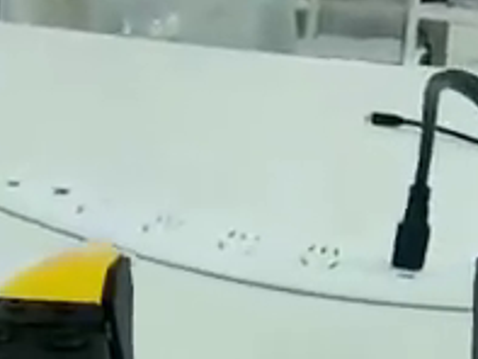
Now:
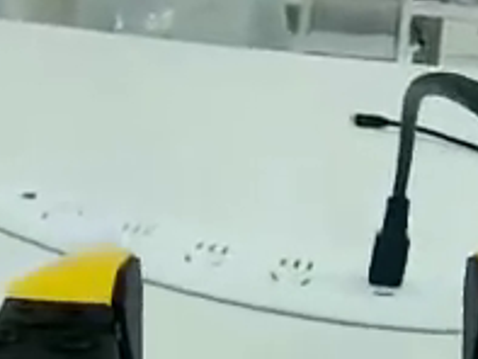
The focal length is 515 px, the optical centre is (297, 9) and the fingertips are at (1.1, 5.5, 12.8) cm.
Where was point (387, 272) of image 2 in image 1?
[409, 257]
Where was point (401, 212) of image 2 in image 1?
[422, 199]
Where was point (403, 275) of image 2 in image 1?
[424, 259]
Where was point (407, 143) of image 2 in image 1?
[429, 132]
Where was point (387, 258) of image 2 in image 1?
[409, 243]
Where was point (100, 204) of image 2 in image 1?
[130, 199]
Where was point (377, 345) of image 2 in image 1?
[400, 325]
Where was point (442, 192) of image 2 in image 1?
[457, 188]
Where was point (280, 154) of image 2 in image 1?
[298, 151]
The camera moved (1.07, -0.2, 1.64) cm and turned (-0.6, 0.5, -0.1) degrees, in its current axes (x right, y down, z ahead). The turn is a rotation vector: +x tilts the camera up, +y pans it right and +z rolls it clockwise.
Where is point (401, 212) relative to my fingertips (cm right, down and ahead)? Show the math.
Same point in image 1: (422, 199)
Lens distortion: significant, but it mostly cancels in the depth
With the camera's turn undone = (422, 199) rotated by (0.6, -0.5, 0.1) degrees = (416, 193)
Parallax in y = 193 − 212 = -19 px
Pixels from centre = 193 − 9 = 184 px
Depth = (focal length × move down − pixels from centre × move ahead) ÷ parallax = (515 × (-0.2) − 184 × 1.64) ÷ (-19) = (-103 − 301.76) ÷ (-19) = -404.76 ÷ (-19) = 21.3 cm
Right of the camera ≈ 4.6 cm
Down from the camera ≈ 9.0 cm
Offset = (right, down, depth) − fingertips = (4.6, 9.0, 21.3) − (1.1, 5.5, 12.8) = (3.5, 3.5, 8.5) cm
Between the fingers? no
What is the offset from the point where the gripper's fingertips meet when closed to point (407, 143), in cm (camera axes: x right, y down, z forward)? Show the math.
Same point in image 1: (429, 132)
Lens distortion: small
With the camera's turn undone = (429, 132) rotated by (0.6, -0.5, 0.1) degrees = (424, 126)
Parallax in x = 424 − 407 = 17 px
Pixels from centre = 424 − 297 = 127 px
Depth = (focal length × move right − pixels from centre × move ahead) ÷ parallax = (515 × 1.07 − 127 × 1.64) ÷ 17 = (551.05 − 208.28) ÷ 17 = 342.77 ÷ 17 = 20.2 cm
Right of the camera ≈ 4.5 cm
Down from the camera ≈ 5.4 cm
Offset = (right, down, depth) − fingertips = (4.5, 5.4, 20.2) − (1.1, 5.5, 12.8) = (3.4, -0.1, 7.4) cm
Between the fingers? no
